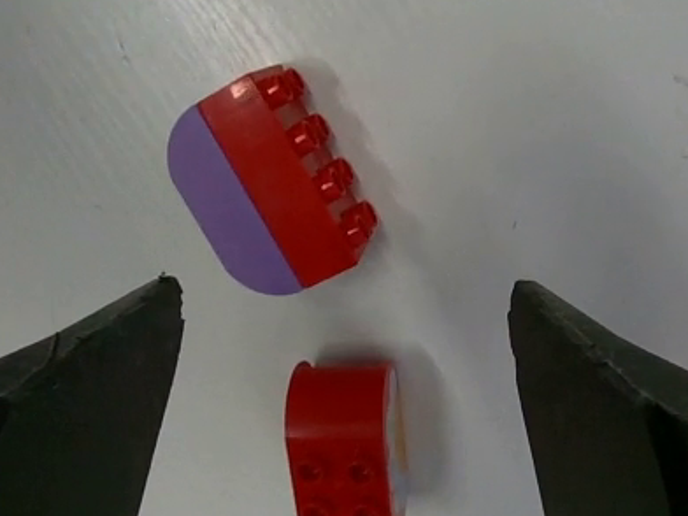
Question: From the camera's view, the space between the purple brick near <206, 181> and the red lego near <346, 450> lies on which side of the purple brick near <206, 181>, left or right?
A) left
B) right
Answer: B) right

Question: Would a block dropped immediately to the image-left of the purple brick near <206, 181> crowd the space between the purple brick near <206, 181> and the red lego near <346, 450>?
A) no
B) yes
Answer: A) no

